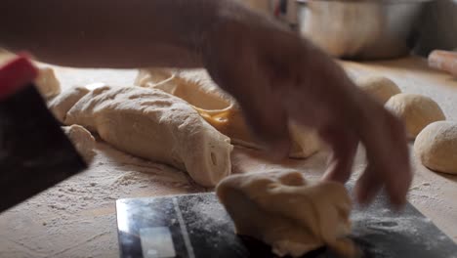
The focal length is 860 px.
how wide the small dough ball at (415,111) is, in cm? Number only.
7.3
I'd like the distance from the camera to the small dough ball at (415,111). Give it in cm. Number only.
103.1
